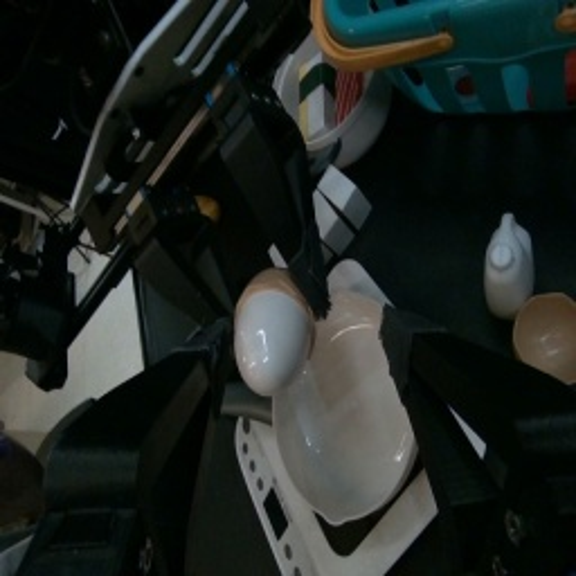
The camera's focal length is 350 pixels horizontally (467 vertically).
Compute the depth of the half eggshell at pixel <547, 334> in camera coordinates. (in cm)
21.6 centimeters
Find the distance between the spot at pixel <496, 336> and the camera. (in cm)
23.9 centimeters
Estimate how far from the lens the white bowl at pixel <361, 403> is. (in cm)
24.3 centimeters
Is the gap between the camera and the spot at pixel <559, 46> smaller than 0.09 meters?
No
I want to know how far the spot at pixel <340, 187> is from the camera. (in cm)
30.6 centimeters
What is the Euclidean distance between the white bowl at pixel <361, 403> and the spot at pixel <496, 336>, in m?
0.098 meters
